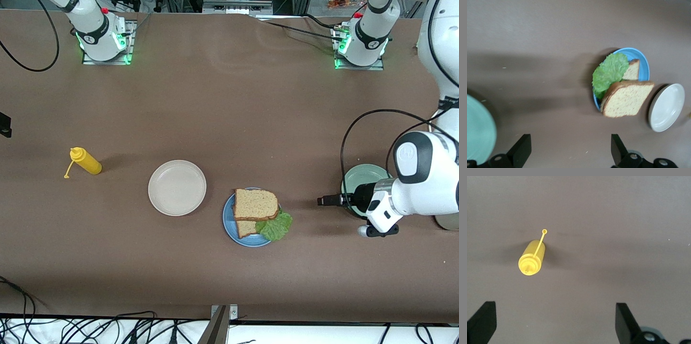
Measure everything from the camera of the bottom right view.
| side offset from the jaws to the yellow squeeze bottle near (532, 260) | left: 6.6 centimetres |
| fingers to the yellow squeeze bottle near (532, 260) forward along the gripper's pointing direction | 25.0 centimetres |
